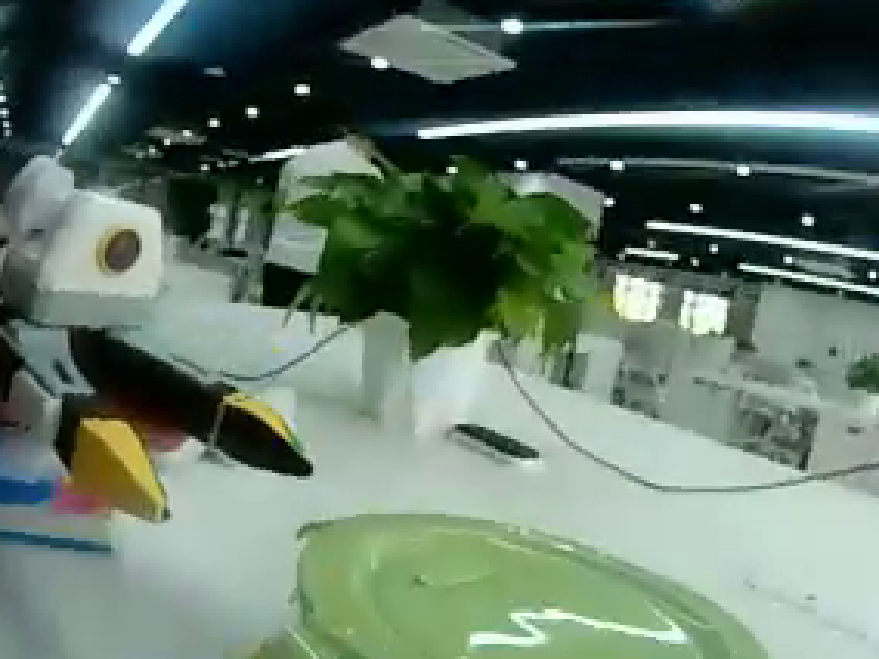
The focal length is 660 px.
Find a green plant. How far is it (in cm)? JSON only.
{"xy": [453, 252], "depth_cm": 65.6}
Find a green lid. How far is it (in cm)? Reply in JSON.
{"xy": [444, 629], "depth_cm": 18.9}
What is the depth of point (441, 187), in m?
0.672
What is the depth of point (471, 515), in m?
0.517
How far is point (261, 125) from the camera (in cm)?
561.8
